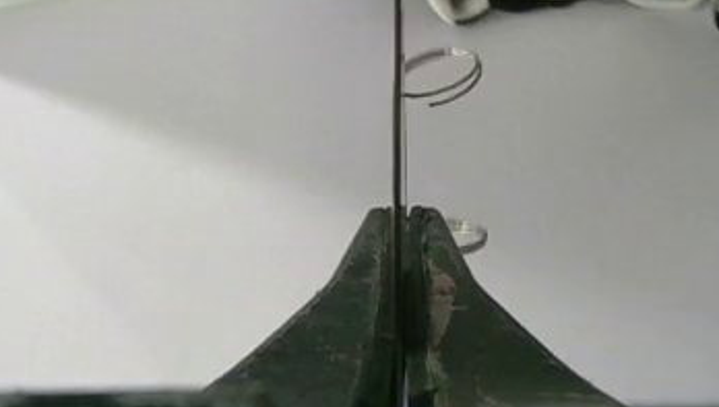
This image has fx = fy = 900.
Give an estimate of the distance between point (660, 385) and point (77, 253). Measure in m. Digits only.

0.541

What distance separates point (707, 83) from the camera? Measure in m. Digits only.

0.784

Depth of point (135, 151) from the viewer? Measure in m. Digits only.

0.910

